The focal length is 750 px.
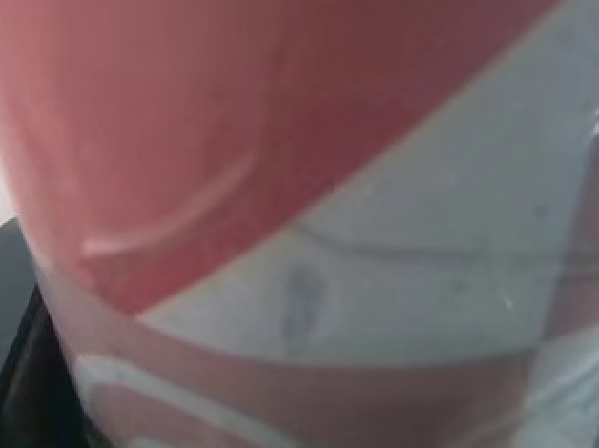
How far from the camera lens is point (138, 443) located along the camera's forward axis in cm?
6.1

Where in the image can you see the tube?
[367,155]

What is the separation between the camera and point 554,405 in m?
0.057

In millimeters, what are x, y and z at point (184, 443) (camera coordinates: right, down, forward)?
(-9, 17, 58)

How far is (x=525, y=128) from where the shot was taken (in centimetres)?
4.8

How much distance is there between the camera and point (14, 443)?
60 millimetres

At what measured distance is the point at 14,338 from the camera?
63mm

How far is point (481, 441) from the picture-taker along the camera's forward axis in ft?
0.184

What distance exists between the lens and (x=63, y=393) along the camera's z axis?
6.9 centimetres

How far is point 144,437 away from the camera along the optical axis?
60 mm
